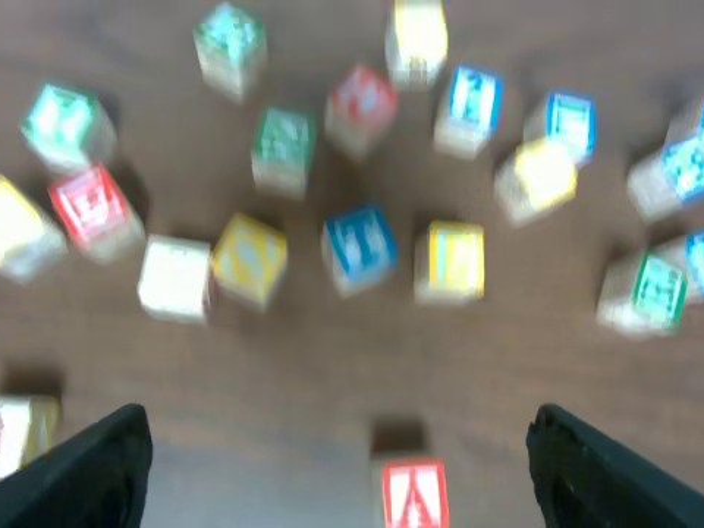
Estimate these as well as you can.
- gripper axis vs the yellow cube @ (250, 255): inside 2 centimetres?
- No.
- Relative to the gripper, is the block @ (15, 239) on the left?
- Yes.
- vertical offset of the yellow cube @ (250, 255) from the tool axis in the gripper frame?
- 2.8 centimetres down.
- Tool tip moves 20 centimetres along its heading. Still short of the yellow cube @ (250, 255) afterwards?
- No.
